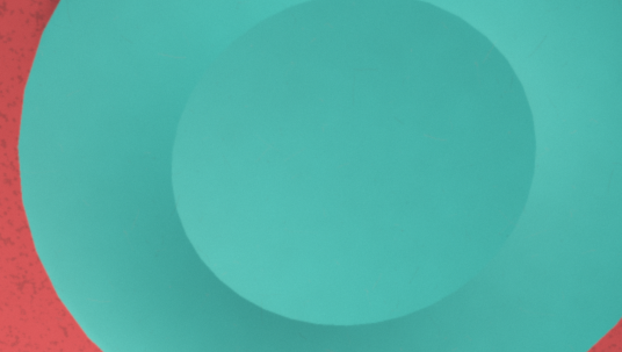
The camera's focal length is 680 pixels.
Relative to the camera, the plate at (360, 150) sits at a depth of 0.201 m.
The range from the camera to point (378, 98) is 0.195 m.
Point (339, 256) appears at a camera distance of 0.216 m.
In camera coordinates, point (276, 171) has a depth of 0.202 m.
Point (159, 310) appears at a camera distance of 0.210 m.
